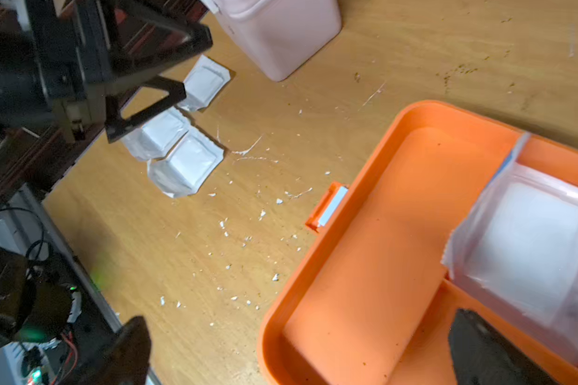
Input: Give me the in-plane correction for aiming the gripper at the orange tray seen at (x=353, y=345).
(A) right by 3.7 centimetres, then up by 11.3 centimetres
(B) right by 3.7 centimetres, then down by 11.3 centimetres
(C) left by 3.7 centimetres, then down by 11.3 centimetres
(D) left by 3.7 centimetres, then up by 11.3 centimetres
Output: (B) right by 3.7 centimetres, then down by 11.3 centimetres
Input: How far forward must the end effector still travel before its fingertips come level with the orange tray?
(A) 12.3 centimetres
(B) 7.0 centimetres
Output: (B) 7.0 centimetres
